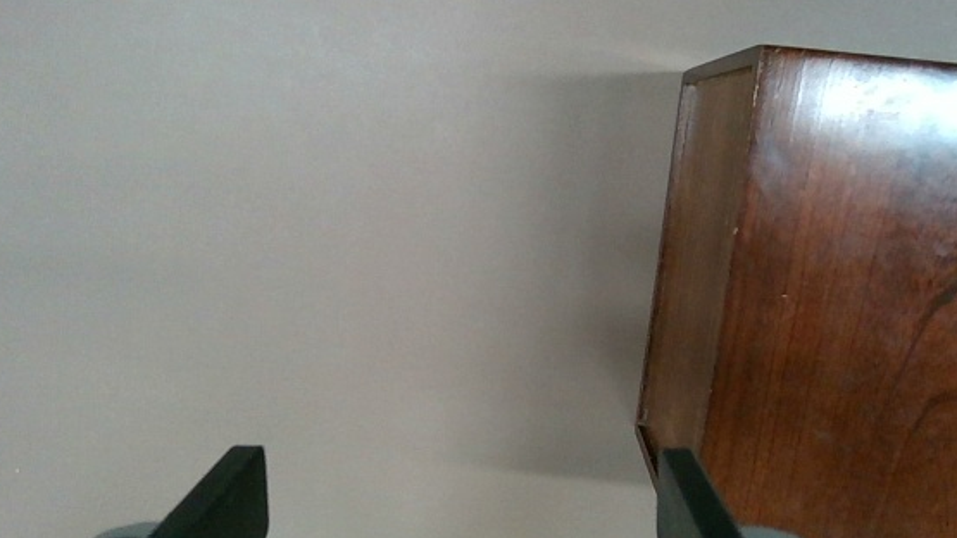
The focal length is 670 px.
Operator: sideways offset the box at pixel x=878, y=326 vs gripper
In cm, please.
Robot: About 24.5 cm to the right, I think.
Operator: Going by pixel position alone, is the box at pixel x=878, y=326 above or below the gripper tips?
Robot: In the camera image, the box at pixel x=878, y=326 is above the gripper tips.
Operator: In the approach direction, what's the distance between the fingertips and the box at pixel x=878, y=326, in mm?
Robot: Close to 252 mm.
